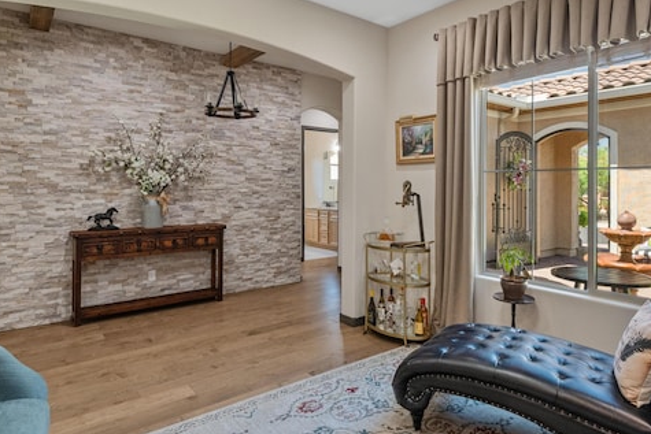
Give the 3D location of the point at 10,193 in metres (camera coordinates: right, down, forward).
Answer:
(-3.06, -0.22, 4.32)

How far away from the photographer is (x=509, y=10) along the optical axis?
3174mm

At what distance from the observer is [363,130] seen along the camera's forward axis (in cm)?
424

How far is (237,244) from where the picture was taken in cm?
579

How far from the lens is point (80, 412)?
269 cm

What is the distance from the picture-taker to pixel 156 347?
3789mm

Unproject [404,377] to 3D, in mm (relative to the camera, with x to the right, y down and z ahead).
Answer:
(444, 889, 2329)

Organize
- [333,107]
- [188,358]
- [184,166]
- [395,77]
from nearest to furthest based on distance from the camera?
[188,358] → [395,77] → [184,166] → [333,107]

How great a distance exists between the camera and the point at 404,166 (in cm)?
423

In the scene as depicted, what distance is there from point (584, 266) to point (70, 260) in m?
4.85

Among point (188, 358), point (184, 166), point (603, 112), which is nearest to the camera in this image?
point (603, 112)

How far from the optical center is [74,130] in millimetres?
4613

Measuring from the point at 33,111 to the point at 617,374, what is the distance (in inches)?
206

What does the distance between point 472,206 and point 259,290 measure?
11.0 feet

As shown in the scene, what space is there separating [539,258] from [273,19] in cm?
293

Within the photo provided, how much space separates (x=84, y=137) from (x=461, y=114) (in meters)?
3.86

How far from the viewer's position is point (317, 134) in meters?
11.1

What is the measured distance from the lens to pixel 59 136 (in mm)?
4539

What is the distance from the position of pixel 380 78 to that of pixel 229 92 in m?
2.23

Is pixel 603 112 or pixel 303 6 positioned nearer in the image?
pixel 603 112

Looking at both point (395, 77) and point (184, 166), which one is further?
point (184, 166)

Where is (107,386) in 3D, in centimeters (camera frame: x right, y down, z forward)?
(-152, 119, 304)

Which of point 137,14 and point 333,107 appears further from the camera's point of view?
point 333,107
